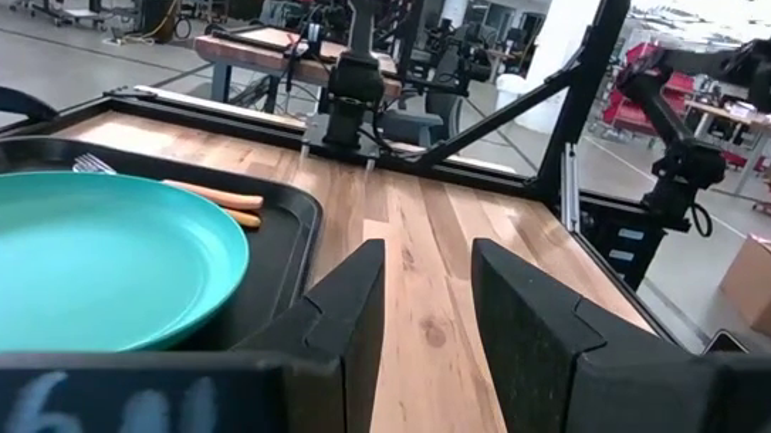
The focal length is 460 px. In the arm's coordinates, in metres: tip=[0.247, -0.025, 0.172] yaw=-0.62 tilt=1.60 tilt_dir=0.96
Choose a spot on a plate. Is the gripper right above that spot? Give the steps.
Plate: pixel (63, 263)
Going straight down, the gripper lands: below the picture
Gap right in the picture ≈ -0.233 m
Gap up in the picture ≈ 0.216 m
Picture right, in the arm's axes = (cos(yaw), sin(yaw)) = (cos(-0.62), sin(-0.62)) = (0.814, -0.581)
Picture up, in the arm's axes = (-sin(yaw), cos(yaw)) = (0.581, 0.814)
Move = gap right * picture right + gap up * picture up = -0.233 * (0.814, -0.581) + 0.216 * (0.581, 0.814) = (-0.064, 0.311) m
New position = tip + move = (0.247, -0.025) + (-0.064, 0.311) = (0.183, 0.286) m
Distance to move = sqrt((-0.064)^2 + 0.311^2) = 0.318 m
Lined up (within 0.02 m)? 0.318 >= 0.02, so no
